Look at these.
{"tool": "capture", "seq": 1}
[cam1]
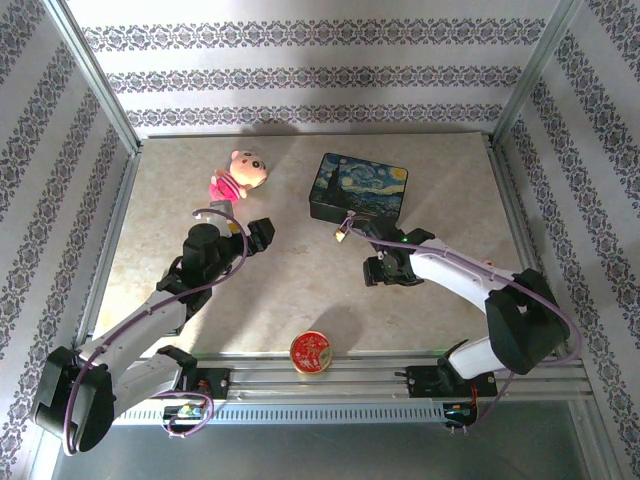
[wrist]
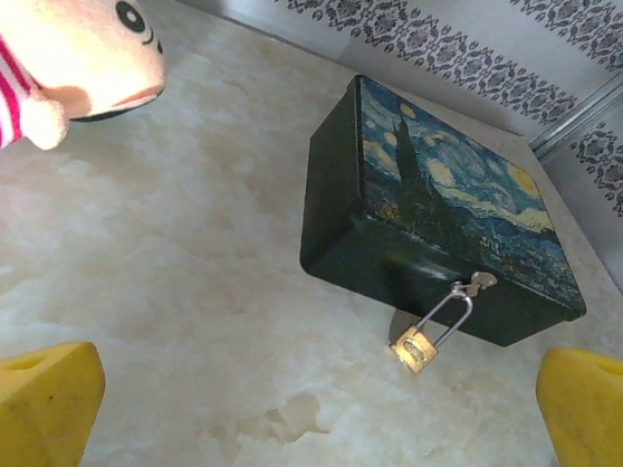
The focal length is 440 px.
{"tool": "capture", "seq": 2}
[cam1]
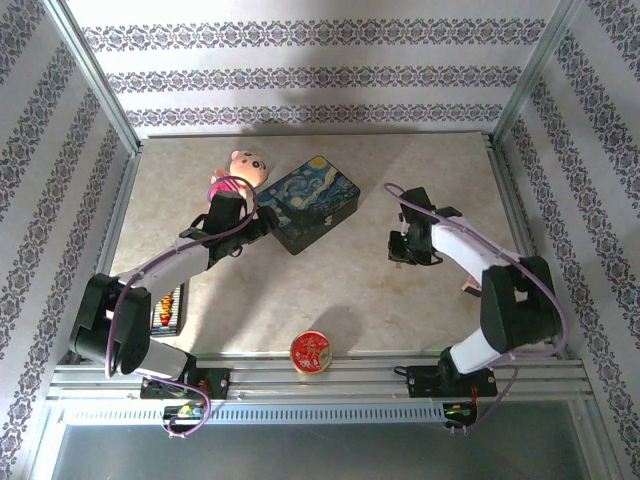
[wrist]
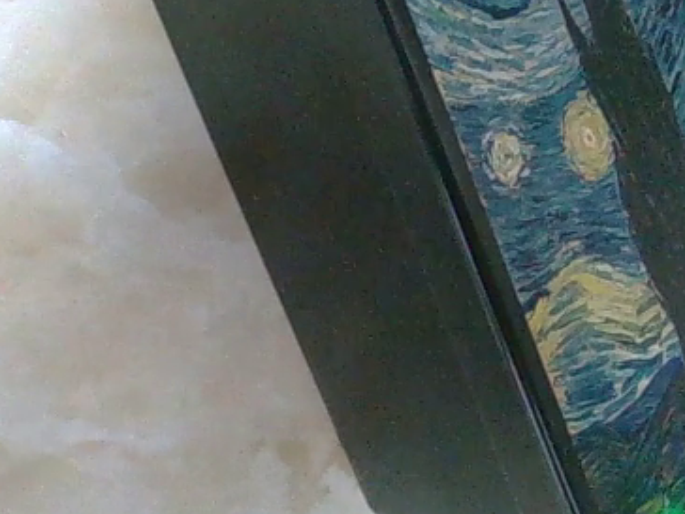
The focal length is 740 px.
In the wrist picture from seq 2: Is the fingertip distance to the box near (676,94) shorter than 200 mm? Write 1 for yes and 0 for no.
1
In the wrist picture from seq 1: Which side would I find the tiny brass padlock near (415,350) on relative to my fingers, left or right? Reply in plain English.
The side of the gripper that the tiny brass padlock near (415,350) is on is the right.
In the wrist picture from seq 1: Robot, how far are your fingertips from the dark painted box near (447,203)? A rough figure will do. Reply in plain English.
Measured at the fingertips, my distance to the dark painted box near (447,203) is 283 mm.
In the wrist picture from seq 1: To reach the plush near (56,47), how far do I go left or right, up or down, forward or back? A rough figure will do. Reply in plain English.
For the tool tip to get to the plush near (56,47), move it 151 mm to the left, 45 mm up and 194 mm forward.
